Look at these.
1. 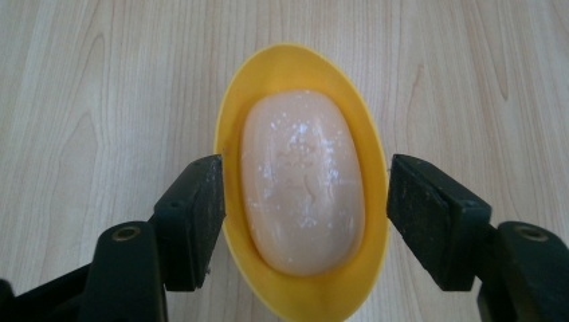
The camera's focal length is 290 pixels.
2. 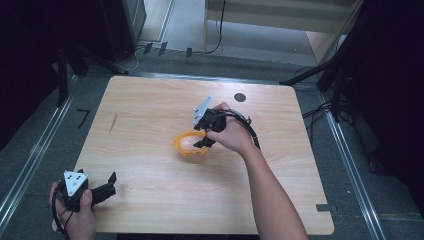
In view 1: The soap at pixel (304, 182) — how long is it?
86 millimeters
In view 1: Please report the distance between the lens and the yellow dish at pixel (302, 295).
125 millimeters
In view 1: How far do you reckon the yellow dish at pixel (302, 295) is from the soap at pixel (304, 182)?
49 millimeters
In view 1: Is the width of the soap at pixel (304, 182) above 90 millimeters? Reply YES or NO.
NO
